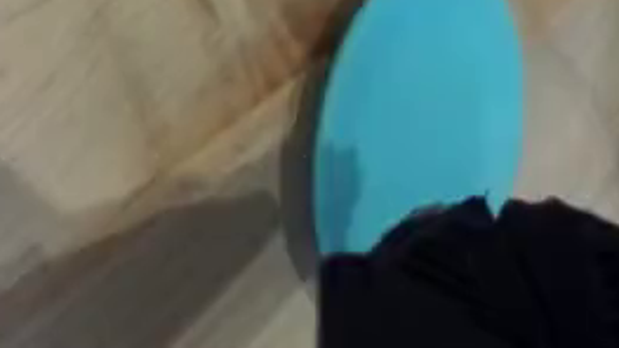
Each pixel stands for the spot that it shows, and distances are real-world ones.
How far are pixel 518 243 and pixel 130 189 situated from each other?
8.1cm

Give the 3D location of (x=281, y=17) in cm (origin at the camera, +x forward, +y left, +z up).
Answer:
(21.0, 0.7, 3.9)

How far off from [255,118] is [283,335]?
6.2cm

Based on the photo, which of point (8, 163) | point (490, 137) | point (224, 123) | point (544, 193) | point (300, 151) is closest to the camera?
point (8, 163)

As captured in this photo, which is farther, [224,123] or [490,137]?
[490,137]

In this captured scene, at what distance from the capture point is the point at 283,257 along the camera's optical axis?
0.227 meters

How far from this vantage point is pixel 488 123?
29.0 centimetres

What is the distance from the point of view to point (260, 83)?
0.683ft

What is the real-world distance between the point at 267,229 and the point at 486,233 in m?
0.065

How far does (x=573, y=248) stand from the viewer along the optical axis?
0.561 feet

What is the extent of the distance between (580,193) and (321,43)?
202mm

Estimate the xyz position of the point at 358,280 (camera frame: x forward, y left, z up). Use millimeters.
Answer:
(160, -9, -20)

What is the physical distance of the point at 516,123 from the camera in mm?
304

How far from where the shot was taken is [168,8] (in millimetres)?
182

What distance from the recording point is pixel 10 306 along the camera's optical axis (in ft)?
0.538

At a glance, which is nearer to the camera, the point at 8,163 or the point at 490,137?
the point at 8,163

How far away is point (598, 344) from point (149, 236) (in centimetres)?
9.5

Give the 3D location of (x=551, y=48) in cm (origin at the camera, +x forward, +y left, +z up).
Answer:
(33.5, -9.5, 4.9)

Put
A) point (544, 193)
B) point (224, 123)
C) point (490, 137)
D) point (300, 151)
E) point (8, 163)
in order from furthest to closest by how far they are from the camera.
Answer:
point (544, 193) → point (490, 137) → point (300, 151) → point (224, 123) → point (8, 163)

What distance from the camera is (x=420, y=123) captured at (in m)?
0.260

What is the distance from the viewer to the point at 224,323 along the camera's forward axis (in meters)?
0.213

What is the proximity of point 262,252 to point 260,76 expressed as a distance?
0.045m

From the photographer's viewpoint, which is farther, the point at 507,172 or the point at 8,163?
the point at 507,172
